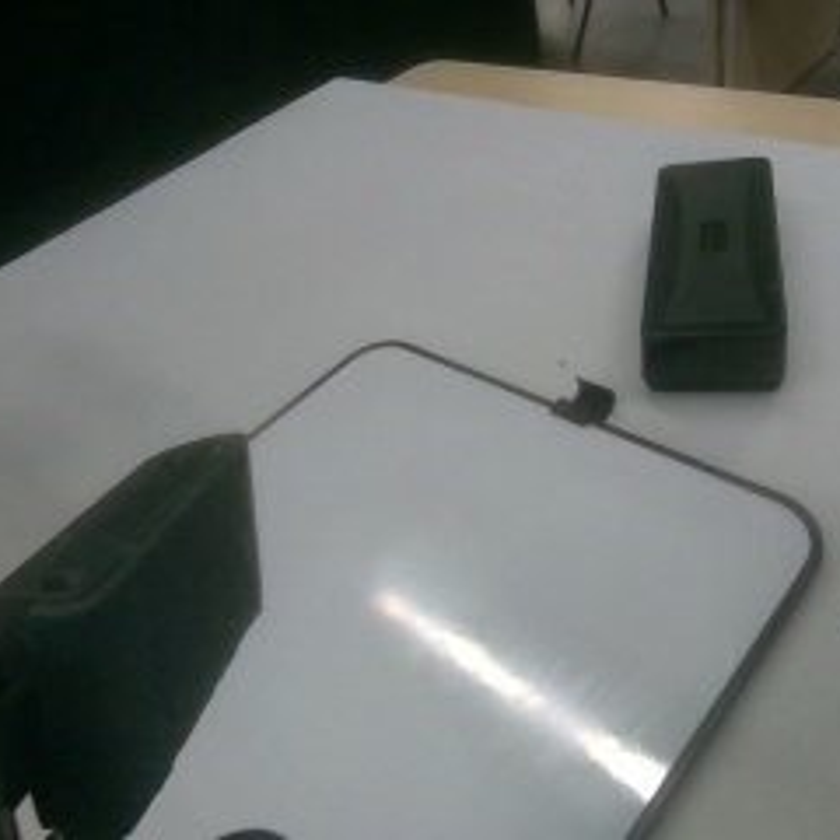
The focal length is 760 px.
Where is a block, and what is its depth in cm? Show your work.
Position in the image: (712, 267)
Edges: (649, 274), (782, 274)
Span in the image = 782 - 649 = 133 px
Real span: about 4.8 cm
Depth = focal length * real span / span in the image = 760 * 4.8 / 133 = 27.4 cm
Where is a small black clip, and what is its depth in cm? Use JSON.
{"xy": [579, 407], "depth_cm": 28.2}
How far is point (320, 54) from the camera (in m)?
0.650
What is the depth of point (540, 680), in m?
0.209
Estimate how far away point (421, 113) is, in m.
0.525
